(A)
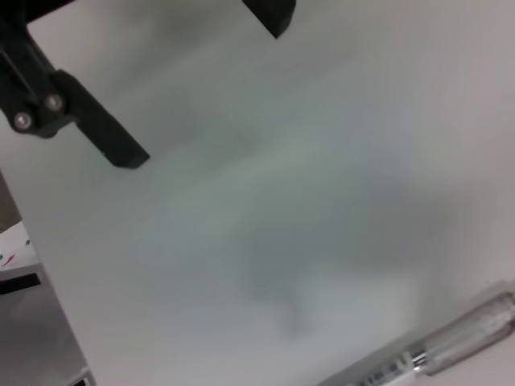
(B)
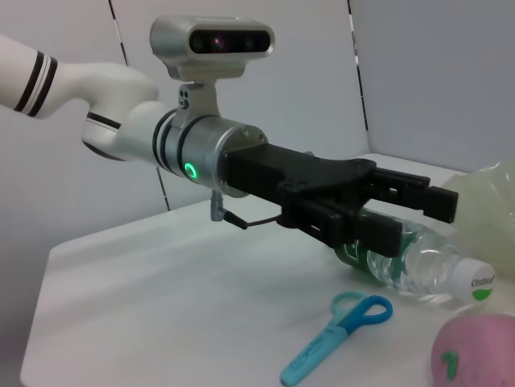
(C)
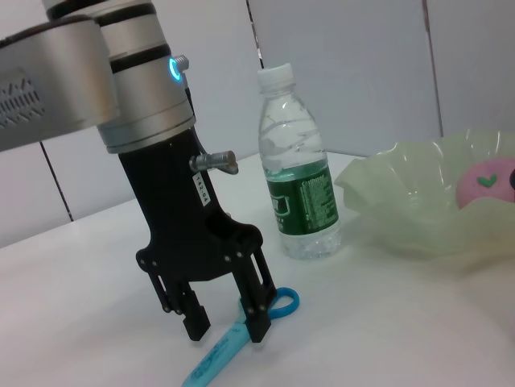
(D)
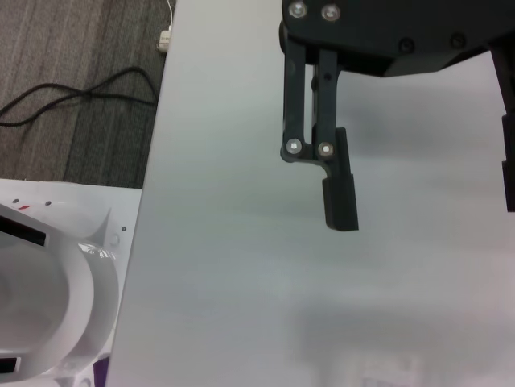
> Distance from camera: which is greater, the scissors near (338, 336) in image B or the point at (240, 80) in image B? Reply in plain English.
The point at (240, 80) in image B, I'd say.
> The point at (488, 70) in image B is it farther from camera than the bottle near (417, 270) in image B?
yes
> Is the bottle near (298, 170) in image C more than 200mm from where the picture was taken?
yes
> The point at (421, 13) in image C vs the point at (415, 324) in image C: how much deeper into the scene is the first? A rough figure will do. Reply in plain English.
Close to 216mm.
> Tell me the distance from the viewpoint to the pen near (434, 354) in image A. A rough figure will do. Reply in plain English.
Estimated at 216mm.
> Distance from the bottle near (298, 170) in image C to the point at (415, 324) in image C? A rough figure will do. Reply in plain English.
~160mm
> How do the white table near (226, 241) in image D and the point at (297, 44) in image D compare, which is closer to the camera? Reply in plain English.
Pretty sure it's the point at (297, 44) in image D.
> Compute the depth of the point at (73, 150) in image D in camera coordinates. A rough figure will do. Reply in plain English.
Looks like 1136mm.
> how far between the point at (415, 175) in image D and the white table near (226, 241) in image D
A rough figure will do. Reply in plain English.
approx 99mm
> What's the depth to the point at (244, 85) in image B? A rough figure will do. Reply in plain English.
About 848mm.
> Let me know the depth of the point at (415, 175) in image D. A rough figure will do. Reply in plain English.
Estimated at 240mm.
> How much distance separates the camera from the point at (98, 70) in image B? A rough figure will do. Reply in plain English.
473mm from the camera.
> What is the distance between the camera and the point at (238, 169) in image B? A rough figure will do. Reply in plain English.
Depth: 349mm.
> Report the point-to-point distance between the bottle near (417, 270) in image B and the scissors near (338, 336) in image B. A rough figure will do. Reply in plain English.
Looks like 84mm.
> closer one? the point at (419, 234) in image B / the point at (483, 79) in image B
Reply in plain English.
The point at (419, 234) in image B.
